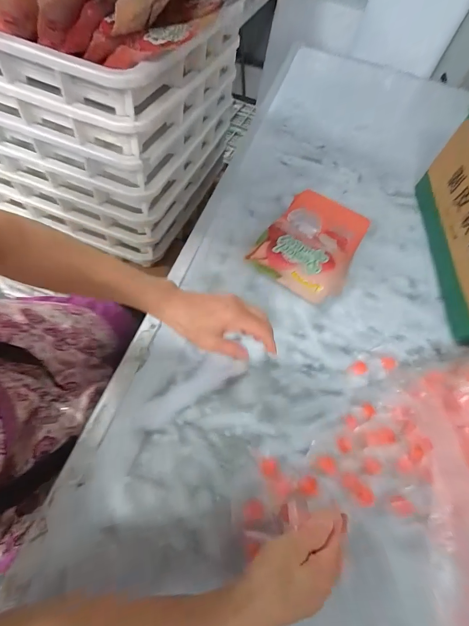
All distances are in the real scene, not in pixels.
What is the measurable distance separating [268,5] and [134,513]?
7.834 feet

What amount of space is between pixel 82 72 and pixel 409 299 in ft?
2.095

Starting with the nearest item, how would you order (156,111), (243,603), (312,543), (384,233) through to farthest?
(243,603) → (312,543) → (156,111) → (384,233)

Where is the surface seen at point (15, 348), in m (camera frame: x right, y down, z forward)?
(-0.312, 0.050, 0.431)

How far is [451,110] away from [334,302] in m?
1.268

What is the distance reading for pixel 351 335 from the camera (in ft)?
1.664

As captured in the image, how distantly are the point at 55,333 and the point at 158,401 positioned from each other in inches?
8.61

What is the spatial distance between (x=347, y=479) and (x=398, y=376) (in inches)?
7.08

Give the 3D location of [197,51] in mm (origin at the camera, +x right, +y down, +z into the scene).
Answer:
(-67, -472, 546)

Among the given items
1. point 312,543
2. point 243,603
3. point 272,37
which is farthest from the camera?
point 272,37

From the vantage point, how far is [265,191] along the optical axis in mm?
670

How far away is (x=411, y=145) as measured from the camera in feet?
4.298

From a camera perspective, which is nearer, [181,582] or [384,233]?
[181,582]

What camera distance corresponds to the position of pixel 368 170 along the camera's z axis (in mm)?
753

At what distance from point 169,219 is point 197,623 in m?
0.689

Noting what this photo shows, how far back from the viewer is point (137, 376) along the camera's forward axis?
0.423 metres

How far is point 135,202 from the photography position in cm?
59.0

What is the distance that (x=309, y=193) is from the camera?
0.659m

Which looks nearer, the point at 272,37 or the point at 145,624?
the point at 145,624

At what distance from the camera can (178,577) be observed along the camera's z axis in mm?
310

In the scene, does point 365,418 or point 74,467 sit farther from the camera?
point 365,418

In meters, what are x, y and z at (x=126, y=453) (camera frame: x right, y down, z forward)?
(-0.133, 0.174, 0.374)

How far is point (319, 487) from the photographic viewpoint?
37.2cm
